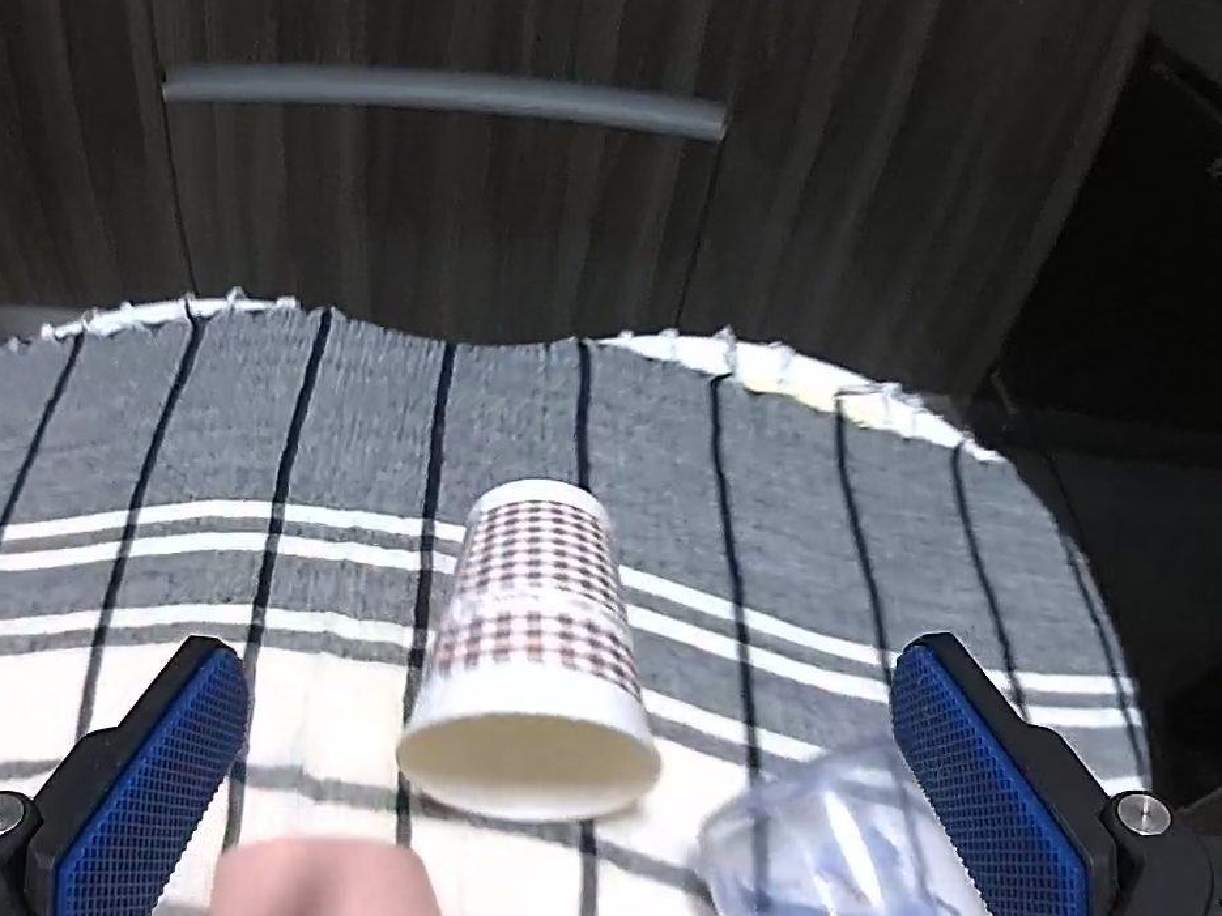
1. is the paper cup seen at x=524, y=724 thinner than 10 centimetres across
Yes
2. How far into the scene is the paper cup seen at x=524, y=724, counting from the camera in cm?
18.9
